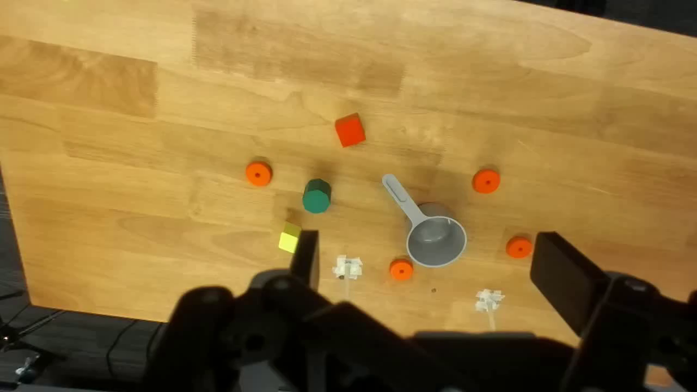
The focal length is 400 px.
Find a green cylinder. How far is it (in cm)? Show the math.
Location: (317, 200)
Edge pixels: (315, 213), (317, 178)
Size in pixels = sqrt((317 - 315)**2 + (213 - 178)**2) = 35 px
Actual size ~ 5.1 cm
Distance = focal length * actual size / size in pixels = 400 * 5.1 / 35 = 58.3 cm
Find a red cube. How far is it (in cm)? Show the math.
Location: (350, 129)
Edge pixels: (345, 116), (355, 145)
Size in pixels = sqrt((355 - 345)**2 + (145 - 116)**2) = 31 px
Actual size ~ 3.9 cm
Distance = focal length * actual size / size in pixels = 400 * 3.9 / 31 = 50.3 cm
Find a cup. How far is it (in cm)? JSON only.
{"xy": [436, 253], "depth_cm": 61.9}
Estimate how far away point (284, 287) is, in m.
0.112
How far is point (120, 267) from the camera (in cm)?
65.7
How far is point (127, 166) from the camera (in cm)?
57.7
